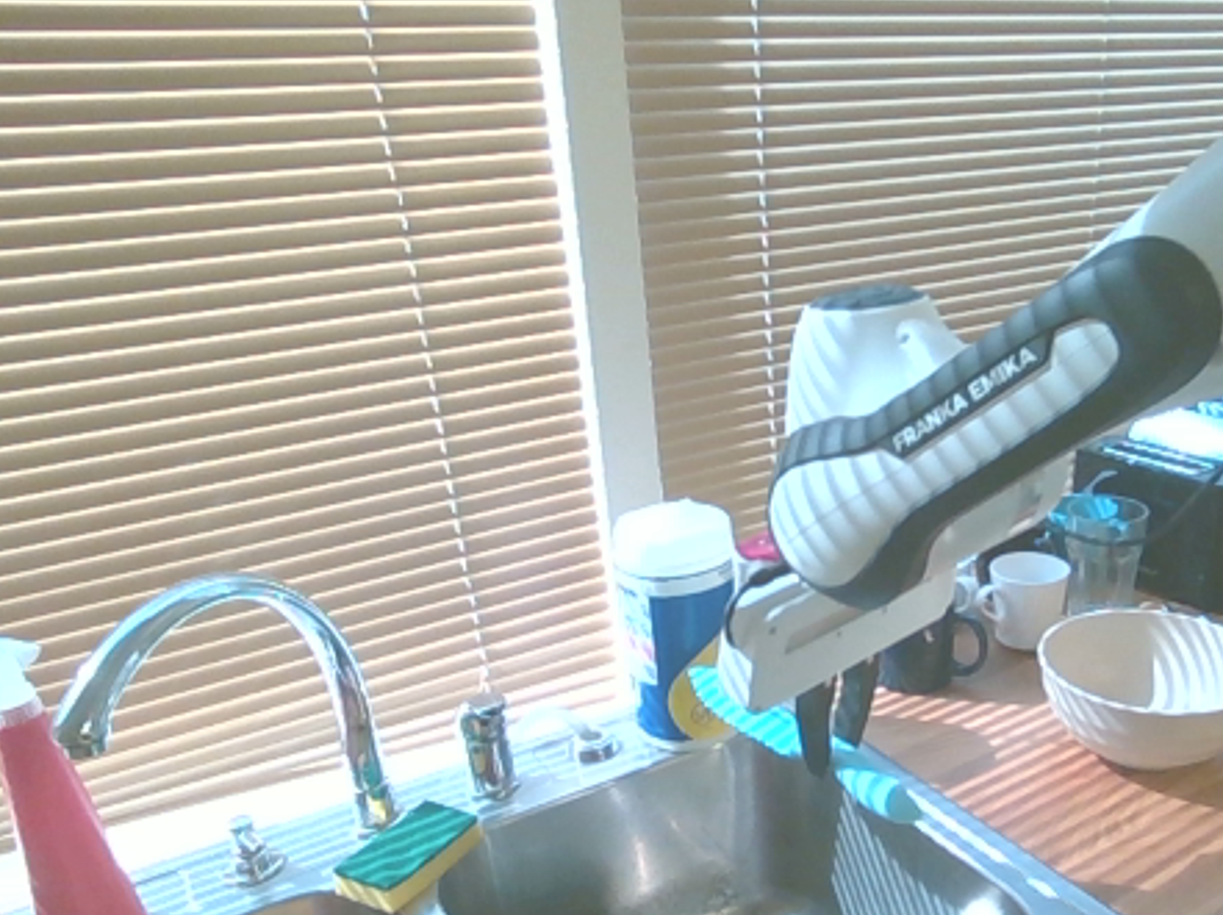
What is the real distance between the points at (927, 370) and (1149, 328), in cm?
19.8
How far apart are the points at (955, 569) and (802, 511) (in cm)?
26.7
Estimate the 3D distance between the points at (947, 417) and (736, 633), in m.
0.244
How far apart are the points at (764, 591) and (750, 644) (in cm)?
3.4
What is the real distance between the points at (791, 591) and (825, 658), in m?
0.064
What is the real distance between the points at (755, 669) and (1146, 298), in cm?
34.7
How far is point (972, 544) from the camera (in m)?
0.569
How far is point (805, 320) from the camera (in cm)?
63.0
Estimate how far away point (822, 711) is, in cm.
76.2
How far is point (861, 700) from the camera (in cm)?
78.4
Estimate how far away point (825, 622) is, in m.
0.711
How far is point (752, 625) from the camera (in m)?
0.671
